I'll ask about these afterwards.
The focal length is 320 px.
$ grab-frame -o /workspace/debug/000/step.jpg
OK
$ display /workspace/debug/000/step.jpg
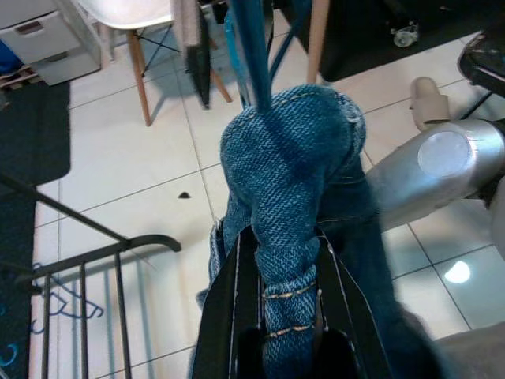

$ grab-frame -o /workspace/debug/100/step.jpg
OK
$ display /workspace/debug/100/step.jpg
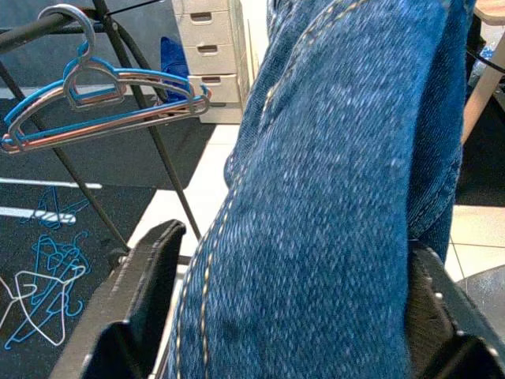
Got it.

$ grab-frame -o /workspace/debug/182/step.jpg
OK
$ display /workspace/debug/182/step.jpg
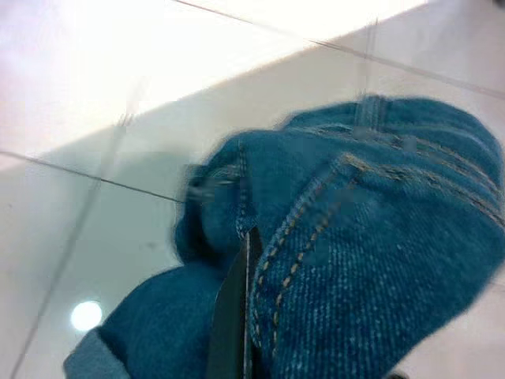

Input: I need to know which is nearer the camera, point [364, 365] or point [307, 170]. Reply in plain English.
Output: Of point [364, 365] and point [307, 170], the lower depth value goes to point [364, 365].
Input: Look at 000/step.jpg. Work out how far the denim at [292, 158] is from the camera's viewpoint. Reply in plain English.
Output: The photo places the denim at [292, 158] at a depth of 79 mm.
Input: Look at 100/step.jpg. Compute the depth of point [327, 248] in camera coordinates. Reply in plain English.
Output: The depth of point [327, 248] is 74 mm.
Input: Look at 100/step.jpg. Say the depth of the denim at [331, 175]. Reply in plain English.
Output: The z-distance from the camera to the denim at [331, 175] is 77 mm.
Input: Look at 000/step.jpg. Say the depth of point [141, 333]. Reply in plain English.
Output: The camera sees point [141, 333] at a depth of 926 mm.
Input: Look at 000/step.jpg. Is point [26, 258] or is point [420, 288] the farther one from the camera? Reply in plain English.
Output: Between point [420, 288] and point [26, 258], the one that lies farther from the camera is point [26, 258].
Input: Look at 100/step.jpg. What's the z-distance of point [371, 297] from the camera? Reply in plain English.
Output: Point [371, 297] has a depth from the camera of 74 mm.
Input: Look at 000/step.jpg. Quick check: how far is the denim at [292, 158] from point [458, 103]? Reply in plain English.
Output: The segment joining the denim at [292, 158] and point [458, 103] has a length of 1237 mm.
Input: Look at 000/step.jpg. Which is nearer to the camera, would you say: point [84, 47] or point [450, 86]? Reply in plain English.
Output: Of the two, point [84, 47] and point [450, 86], the one nearest the camera is point [450, 86].
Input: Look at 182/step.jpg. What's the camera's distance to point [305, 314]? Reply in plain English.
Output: In camera coordinates, point [305, 314] has a depth of 65 mm.
